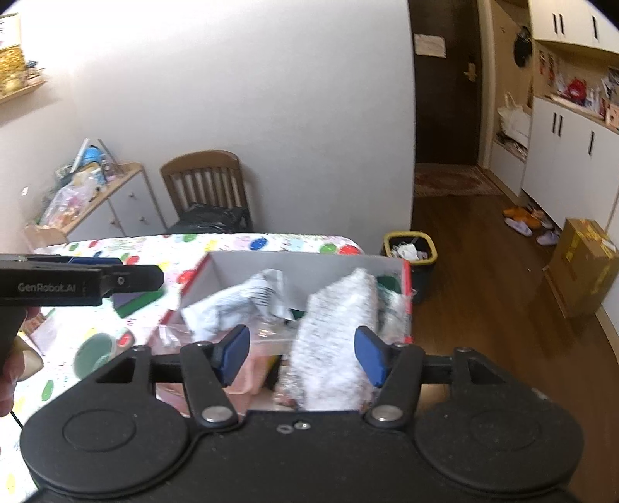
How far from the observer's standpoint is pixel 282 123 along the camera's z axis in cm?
107.4

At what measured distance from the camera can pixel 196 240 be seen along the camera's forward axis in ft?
2.07

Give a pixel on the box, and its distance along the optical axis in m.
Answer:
(294, 261), 0.377 m

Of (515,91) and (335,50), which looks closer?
(335,50)

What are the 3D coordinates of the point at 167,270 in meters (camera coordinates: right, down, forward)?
(-0.284, 0.013, 0.557)

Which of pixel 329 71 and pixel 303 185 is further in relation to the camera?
pixel 303 185

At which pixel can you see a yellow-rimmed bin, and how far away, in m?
(410, 248), 1.269 m

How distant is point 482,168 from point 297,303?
287.3cm

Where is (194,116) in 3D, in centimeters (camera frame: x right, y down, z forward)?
(-47.2, -63.7, 106.7)

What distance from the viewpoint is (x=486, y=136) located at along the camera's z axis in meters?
2.17

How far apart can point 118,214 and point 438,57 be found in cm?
273.1

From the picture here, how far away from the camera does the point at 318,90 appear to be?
3.201 feet

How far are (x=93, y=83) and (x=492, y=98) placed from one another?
3.00 m

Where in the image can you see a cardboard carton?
(584, 263)

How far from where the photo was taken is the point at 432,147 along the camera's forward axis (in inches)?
96.08

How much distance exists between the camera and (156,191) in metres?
1.32

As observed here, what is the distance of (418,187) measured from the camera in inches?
88.21

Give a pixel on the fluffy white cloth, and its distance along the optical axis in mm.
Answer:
(341, 333), 259 mm

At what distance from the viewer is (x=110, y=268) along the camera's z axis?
0.467 ft

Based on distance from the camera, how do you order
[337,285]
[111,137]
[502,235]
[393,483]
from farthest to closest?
1. [502,235]
2. [111,137]
3. [337,285]
4. [393,483]

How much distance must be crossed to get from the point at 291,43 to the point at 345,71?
9.28 inches
